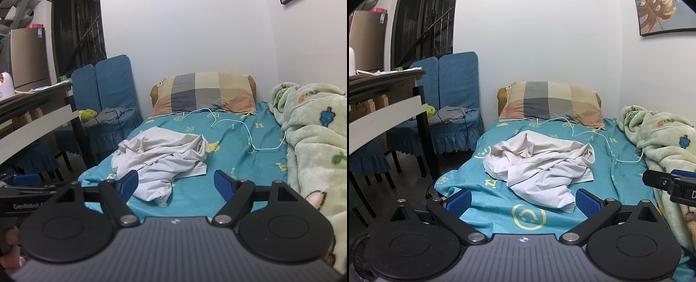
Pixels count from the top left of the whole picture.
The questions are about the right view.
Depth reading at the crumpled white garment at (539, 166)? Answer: 44.2 centimetres.
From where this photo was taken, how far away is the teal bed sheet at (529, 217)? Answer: 32.4 centimetres.
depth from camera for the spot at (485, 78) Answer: 128.5 centimetres.
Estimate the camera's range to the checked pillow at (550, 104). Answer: 106.7 centimetres.
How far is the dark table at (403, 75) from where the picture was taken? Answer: 48.5 centimetres.
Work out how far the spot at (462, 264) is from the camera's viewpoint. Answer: 4.2 centimetres.
